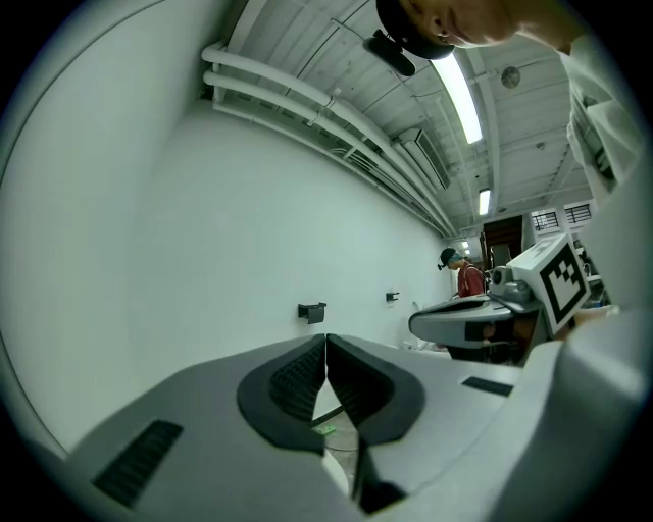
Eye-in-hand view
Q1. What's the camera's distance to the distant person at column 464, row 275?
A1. It's about 1183 mm away.

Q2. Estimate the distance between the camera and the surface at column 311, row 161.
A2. Close to 1293 mm.

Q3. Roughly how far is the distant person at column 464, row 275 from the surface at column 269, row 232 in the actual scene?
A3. Estimated: 1767 mm.

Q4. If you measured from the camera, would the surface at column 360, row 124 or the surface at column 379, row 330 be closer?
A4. Should be the surface at column 360, row 124.

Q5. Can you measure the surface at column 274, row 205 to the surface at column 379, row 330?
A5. I get 1575 mm.

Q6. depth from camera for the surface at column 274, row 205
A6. Its depth is about 1021 mm.

